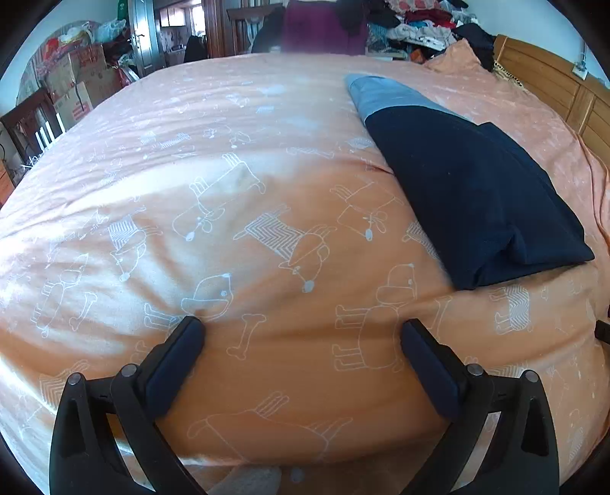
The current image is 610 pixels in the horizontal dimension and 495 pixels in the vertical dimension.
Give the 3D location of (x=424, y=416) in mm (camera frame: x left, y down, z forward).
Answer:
(-56, 75, 78)

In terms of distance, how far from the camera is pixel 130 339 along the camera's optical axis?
9.2 centimetres

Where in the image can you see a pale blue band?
[397,96]

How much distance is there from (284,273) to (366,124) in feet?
0.614

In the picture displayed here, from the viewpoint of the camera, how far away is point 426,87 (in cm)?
38.8

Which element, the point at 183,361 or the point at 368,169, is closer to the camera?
the point at 183,361

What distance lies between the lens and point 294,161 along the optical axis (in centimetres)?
17.2

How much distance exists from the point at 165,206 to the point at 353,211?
0.131 metres

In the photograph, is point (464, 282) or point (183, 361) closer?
point (183, 361)

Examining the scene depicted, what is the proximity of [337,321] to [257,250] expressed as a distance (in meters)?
0.057

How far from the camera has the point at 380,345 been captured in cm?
10.1

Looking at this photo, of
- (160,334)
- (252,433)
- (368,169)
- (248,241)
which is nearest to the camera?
(252,433)

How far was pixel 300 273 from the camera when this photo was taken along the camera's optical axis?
4.72 inches

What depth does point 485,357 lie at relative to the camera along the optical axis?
92 mm

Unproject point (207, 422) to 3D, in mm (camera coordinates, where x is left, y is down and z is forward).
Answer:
(40, 71, 74)

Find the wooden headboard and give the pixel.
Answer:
[549, 76]

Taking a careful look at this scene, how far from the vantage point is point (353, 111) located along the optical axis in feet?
0.799

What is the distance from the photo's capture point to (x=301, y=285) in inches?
4.58

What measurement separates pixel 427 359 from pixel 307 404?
0.173 ft
